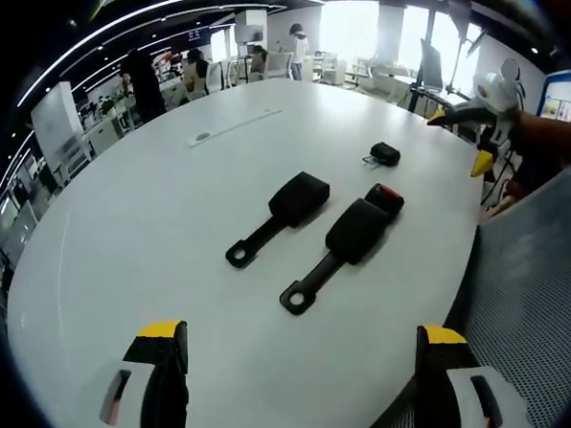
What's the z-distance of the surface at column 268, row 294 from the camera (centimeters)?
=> 19.6 cm
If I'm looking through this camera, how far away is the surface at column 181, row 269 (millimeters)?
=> 214 mm
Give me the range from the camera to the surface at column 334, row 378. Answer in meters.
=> 0.136 m
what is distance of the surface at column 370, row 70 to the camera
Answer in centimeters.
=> 273.5 cm
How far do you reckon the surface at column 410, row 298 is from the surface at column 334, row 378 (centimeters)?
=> 12.1 cm
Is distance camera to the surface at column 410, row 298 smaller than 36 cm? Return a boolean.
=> true
